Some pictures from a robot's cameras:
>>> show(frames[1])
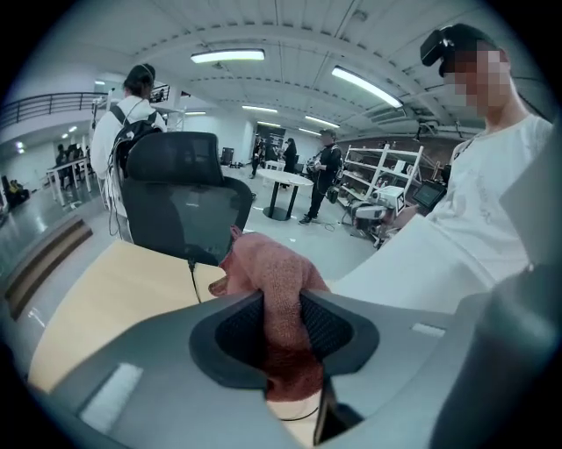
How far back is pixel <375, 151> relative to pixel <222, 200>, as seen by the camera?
The camera's distance to pixel <375, 151> is greater than its distance to pixel <222, 200> by 2250 mm.
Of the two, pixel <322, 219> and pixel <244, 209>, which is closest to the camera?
Of the two, pixel <322, 219> and pixel <244, 209>, the one nearest the camera is pixel <244, 209>.
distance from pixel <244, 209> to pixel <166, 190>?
The 3D distance between pixel <244, 209> and pixel <166, 190> comes to 286 mm.
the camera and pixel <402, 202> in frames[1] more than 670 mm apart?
no
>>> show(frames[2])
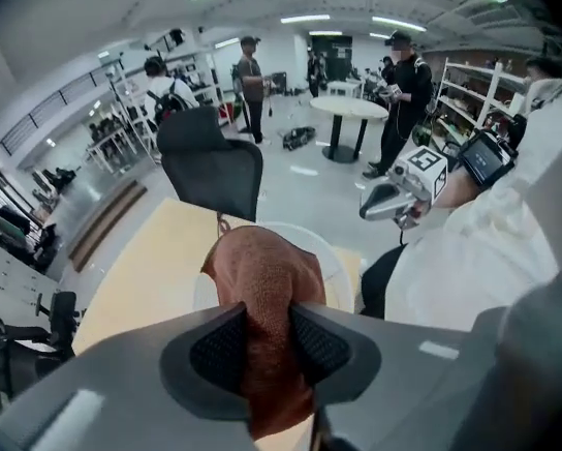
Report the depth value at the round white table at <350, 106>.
The range from the camera to the round white table at <350, 106> is 1604 mm.
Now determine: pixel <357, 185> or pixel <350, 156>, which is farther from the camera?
Between pixel <357, 185> and pixel <350, 156>, the greater distance from the camera belongs to pixel <350, 156>.
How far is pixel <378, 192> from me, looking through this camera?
The depth of pixel <378, 192> is 271 mm.
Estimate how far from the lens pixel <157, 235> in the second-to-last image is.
Seen from the camera, pixel <157, 235> in the second-to-last image lies at a depth of 389 mm.
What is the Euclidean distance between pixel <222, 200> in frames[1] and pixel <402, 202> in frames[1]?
The straight-line distance between pixel <222, 200> in frames[1] and pixel <402, 202> in frames[1] is 572 mm.
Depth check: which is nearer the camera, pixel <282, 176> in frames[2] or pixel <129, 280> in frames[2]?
Of pixel <282, 176> in frames[2] and pixel <129, 280> in frames[2], the one in front from the camera's view is pixel <129, 280> in frames[2].
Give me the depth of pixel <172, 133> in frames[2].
Relative to the camera, pixel <172, 133> in frames[2] sits at a depth of 446 mm.
